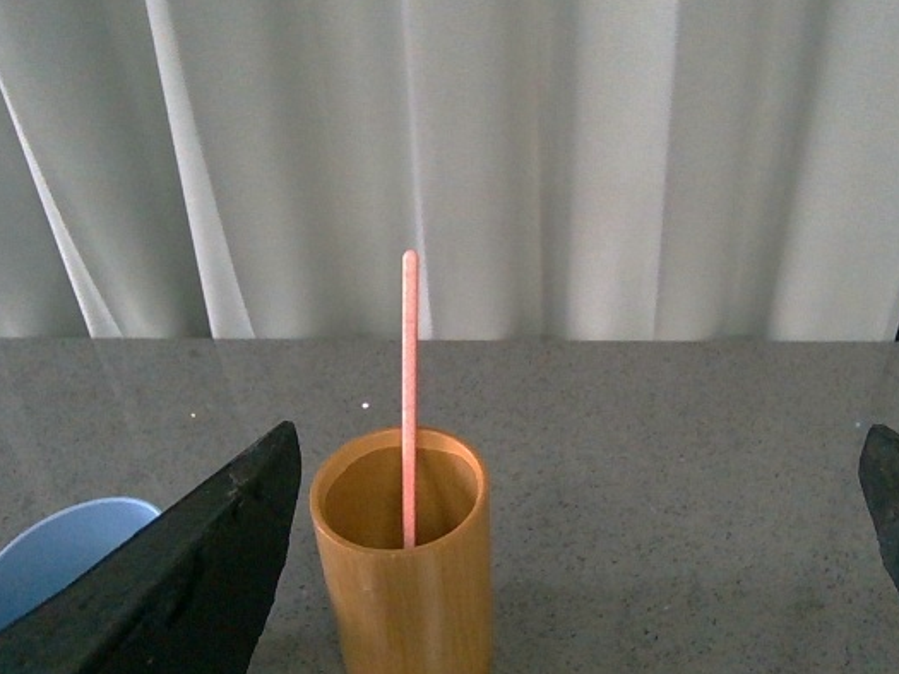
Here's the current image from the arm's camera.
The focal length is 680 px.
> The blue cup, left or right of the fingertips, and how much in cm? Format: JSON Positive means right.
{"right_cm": -22.2}
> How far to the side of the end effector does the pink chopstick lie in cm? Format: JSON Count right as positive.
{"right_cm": -5.8}
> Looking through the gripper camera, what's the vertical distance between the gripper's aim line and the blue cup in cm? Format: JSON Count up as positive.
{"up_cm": -20.1}
